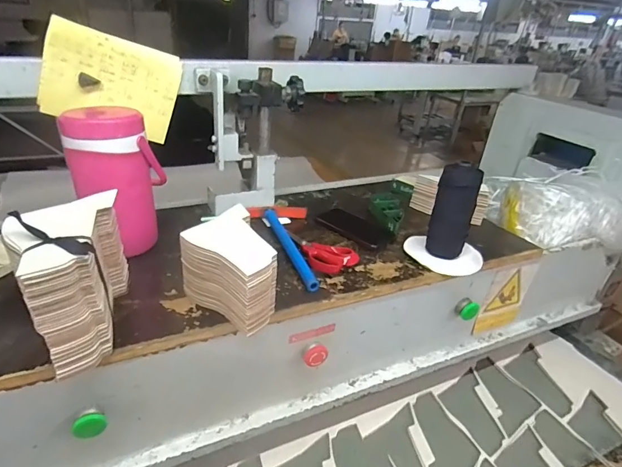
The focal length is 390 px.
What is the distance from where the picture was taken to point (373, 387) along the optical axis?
73.4 centimetres

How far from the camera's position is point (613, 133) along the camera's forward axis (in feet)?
3.21

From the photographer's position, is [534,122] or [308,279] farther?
[534,122]

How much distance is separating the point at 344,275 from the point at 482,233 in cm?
39.9

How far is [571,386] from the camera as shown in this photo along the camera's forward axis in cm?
90.5

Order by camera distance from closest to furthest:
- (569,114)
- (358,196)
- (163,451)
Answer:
(163,451) → (358,196) → (569,114)

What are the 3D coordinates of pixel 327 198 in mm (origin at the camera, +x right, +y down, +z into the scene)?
(38, -86, 957)

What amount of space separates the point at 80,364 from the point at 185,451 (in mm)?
258

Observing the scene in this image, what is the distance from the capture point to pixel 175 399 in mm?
631

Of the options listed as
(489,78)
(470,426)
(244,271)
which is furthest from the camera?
(489,78)

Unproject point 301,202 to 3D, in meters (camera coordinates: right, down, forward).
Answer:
(-0.025, -0.073, 0.925)

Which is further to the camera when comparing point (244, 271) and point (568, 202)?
point (568, 202)

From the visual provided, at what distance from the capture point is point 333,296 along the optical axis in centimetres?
60.0

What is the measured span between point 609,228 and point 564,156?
0.896 feet

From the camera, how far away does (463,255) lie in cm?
73.7

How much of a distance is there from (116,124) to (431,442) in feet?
2.56

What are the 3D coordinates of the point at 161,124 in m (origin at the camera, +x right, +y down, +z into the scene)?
(-0.295, -0.214, 0.748)

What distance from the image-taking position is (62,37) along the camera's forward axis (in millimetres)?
618

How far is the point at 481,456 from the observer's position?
28.75 inches

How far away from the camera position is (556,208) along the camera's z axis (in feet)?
2.83

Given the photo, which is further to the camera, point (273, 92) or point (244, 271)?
point (273, 92)

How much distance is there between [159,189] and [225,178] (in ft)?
1.09

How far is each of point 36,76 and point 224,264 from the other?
50.1 centimetres
